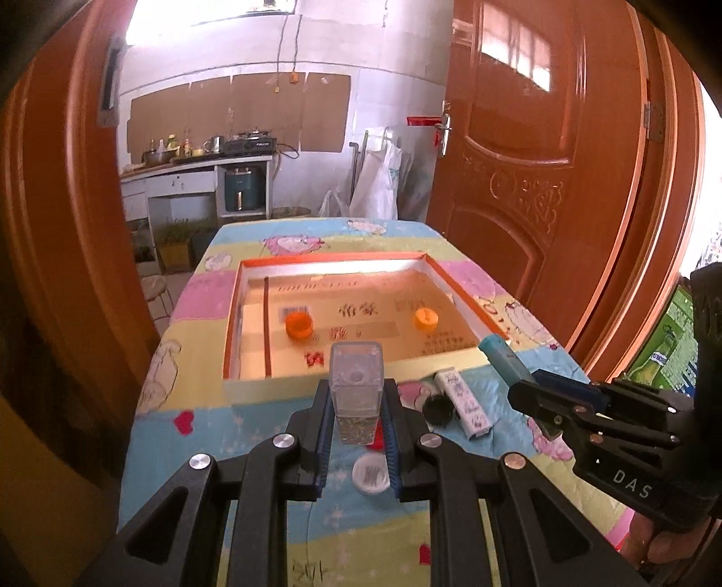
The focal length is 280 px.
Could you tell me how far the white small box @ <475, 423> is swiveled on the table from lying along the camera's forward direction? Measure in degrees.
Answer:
21°
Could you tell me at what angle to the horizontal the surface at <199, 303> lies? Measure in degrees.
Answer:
0°
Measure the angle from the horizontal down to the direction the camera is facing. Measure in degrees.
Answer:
31°
